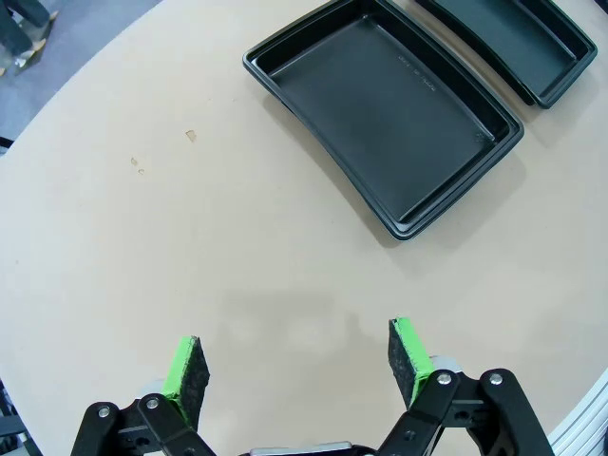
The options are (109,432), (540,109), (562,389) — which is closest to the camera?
(109,432)

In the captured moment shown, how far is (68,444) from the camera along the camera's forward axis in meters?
0.245

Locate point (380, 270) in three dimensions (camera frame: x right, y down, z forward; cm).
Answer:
(5.6, 2.7, 24.6)

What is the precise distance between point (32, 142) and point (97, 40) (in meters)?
1.408

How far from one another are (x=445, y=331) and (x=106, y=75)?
1.315 ft

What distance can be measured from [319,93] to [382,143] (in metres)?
0.067

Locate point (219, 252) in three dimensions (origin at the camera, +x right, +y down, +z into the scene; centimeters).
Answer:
(-6.4, 1.5, 25.8)

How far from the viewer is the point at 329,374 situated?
23.9 cm

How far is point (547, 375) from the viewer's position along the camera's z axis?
22.0 cm

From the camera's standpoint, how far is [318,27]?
10.10 inches

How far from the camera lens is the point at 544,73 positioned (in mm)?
253

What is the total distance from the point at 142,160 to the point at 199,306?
0.452 ft

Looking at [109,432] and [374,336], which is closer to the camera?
[109,432]

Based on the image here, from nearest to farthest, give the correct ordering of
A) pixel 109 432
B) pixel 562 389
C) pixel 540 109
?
pixel 109 432
pixel 562 389
pixel 540 109

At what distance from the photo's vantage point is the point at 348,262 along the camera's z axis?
249 mm

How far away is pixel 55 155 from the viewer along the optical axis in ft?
0.949

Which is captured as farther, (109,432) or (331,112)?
(331,112)

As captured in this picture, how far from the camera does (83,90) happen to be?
29.8 cm

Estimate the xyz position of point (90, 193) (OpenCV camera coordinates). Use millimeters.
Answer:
(-199, -37, 277)

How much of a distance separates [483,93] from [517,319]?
181 mm

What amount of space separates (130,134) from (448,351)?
327 mm

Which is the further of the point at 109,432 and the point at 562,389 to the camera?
the point at 562,389

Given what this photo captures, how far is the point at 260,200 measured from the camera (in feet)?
0.857
